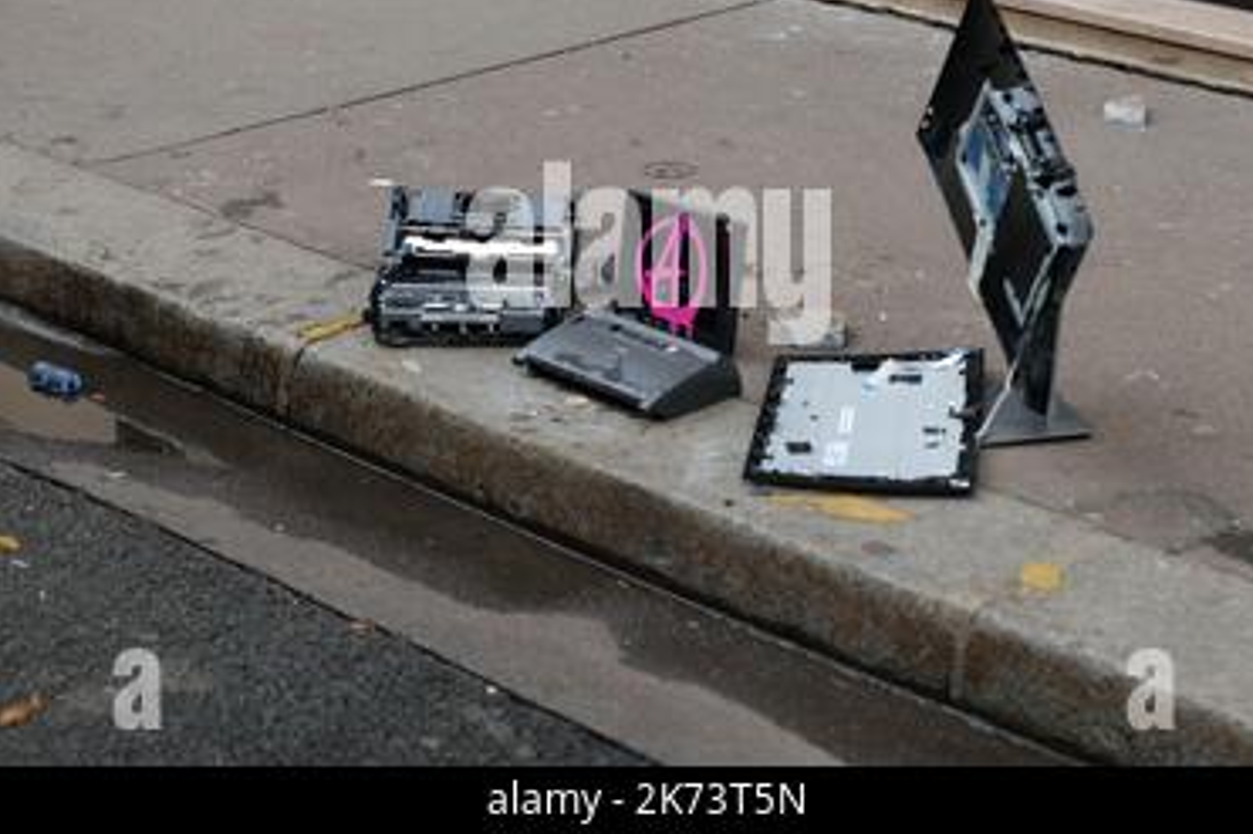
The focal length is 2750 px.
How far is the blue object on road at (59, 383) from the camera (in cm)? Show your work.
Edges: (27, 372), (84, 389)
Real size ≈ 13.3 cm
Size in pixels = √((84 − 27)² + (389 − 372)²) = 59 px
Distance = focal length × real size ÷ size in pixels = 2750 × 13.3 ÷ 59 = 619.9 cm
